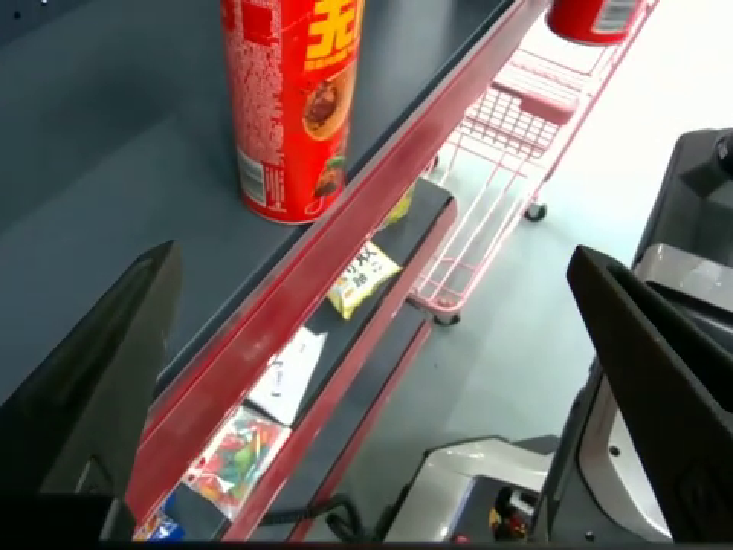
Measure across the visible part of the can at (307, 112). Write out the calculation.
Actual span ~ 6.1 cm
Endpoints: (232, 112), (350, 112)
Span in pixels = 350 - 232 = 118 px
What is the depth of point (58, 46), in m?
0.39
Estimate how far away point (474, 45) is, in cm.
42.3
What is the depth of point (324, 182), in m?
0.29
